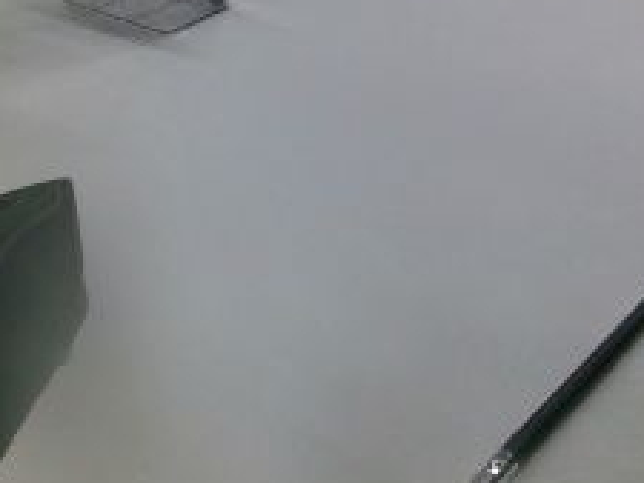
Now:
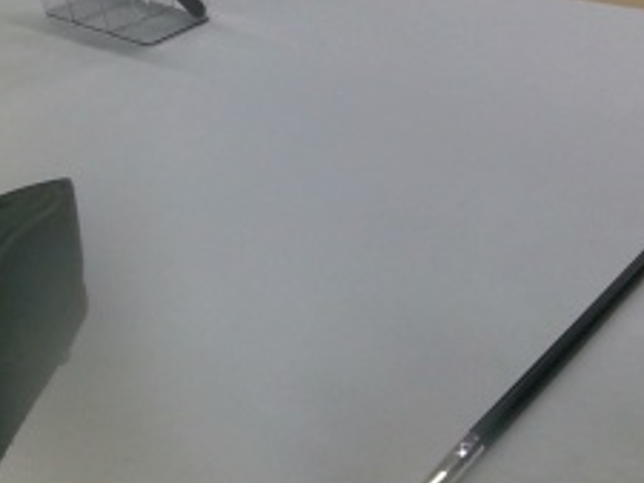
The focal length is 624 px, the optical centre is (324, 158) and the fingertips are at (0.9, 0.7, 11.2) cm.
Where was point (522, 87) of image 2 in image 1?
[550, 79]
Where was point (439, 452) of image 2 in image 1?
[470, 469]
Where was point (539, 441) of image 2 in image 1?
[576, 459]
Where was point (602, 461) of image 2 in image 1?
out of view
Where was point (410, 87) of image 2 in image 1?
[434, 79]
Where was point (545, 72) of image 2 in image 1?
[575, 64]
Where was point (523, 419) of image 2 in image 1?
[559, 435]
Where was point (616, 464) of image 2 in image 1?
out of view
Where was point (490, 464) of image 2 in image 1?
out of view
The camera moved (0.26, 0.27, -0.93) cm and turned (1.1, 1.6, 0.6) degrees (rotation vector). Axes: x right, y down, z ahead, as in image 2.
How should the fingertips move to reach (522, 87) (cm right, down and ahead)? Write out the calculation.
Same point in image 1: (550, 79)
Lens distortion: small, but the point shifts too little to triangulate reliably
Depth by eye ≈ 32.7 cm
Right of the camera = (x − centre x) × depth / focal length = (522 − 324) × 32.7 / 624 = 10.4 cm
Down from the camera = (y − centre y) × depth / focal length = (87 − 158) × 32.7 / 624 = -3.7 cm
From the fingertips = (right, down, depth) − fingertips = (10.4, -3.7, 32.7) − (0.9, 0.7, 11.2) = (9.5, -4.4, 21.5) cm
Is that point where the fingertips would close? no
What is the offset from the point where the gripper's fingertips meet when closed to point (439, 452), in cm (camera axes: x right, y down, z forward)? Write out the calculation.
Same point in image 1: (470, 469)
Lens distortion: small
Without the rotation = (470, 469) rotated by (-1.1, -1.6, -0.6) degrees = (456, 481)
Shift in y = 481 − 452 = 29 px
Pixels from centre = 481 − 158 = 323 px
Depth = (focal length × move down − pixels from centre × move ahead) / shift = (624 × 0.27 − 323 × (-0.93)) / 29 = (168.48 − (-300.39)) / 29 = 468.87 / 29 = 16.2 cm
Right of the camera = (x − centre x) × depth / focal length = (439 − 324) × 16.2 / 624 = 3.0 cm
Down from the camera = (y − centre y) × depth / focal length = (452 − 158) × 16.2 / 624 = 7.6 cm
From the fingertips = (right, down, depth) − fingertips = (3.0, 7.6, 16.2) − (0.9, 0.7, 11.2) = (2.1, 6.9, 5.0) cm
Is that point where the fingertips would close? no
